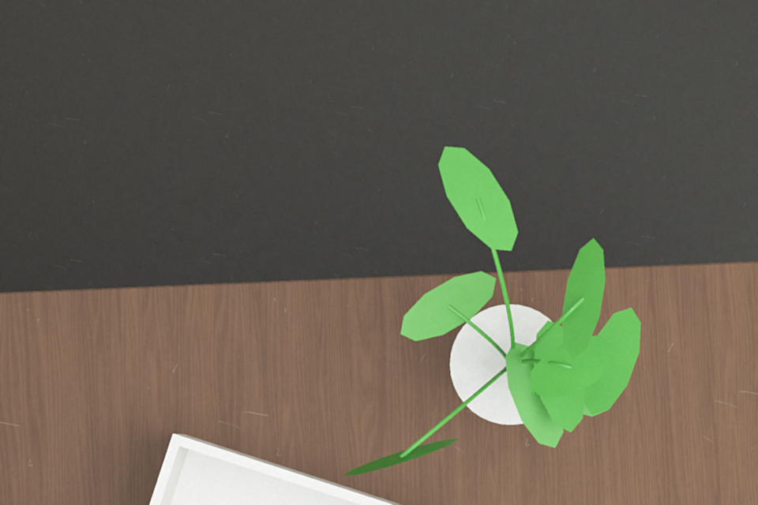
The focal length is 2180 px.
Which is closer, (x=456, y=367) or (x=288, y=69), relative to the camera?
(x=456, y=367)

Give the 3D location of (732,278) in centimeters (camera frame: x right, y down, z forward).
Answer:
(37.1, 2.8, 228.7)

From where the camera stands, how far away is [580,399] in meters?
2.032

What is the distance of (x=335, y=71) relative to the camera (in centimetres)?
303.5

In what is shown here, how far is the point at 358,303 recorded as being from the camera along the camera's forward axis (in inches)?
90.00

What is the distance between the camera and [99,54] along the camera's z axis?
303.8 centimetres

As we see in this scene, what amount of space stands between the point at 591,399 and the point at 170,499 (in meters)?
0.472

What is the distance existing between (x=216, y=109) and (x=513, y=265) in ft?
1.528

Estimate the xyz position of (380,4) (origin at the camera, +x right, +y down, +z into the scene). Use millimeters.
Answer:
(3, -347, 3043)

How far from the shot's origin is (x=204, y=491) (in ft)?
7.436

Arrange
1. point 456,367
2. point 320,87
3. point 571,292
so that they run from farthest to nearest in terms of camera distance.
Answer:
1. point 320,87
2. point 456,367
3. point 571,292

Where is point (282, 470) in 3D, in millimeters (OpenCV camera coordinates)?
(-95, 215, 2152)

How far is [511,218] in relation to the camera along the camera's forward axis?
6.249 feet

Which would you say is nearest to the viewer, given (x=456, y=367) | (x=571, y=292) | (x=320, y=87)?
(x=571, y=292)

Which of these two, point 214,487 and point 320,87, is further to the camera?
point 320,87

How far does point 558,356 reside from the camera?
77.15 inches

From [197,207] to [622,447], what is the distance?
940 millimetres

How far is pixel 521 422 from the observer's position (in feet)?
7.109

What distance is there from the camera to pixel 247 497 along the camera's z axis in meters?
2.266

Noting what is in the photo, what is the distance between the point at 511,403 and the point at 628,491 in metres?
0.190

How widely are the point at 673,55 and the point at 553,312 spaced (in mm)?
853

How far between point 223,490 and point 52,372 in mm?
218
